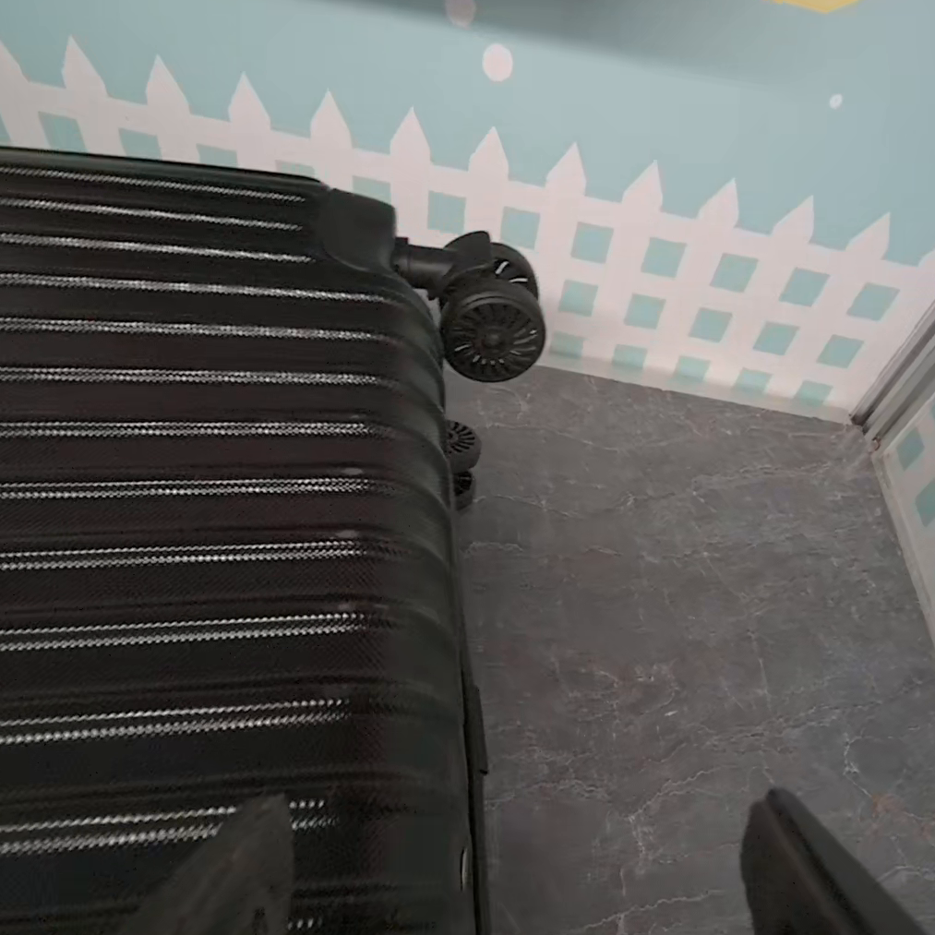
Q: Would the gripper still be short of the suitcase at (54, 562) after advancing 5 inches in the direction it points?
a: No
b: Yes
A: a
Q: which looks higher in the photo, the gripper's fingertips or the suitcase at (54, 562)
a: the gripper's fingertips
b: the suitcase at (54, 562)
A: b
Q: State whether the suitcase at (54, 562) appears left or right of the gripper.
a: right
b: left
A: b
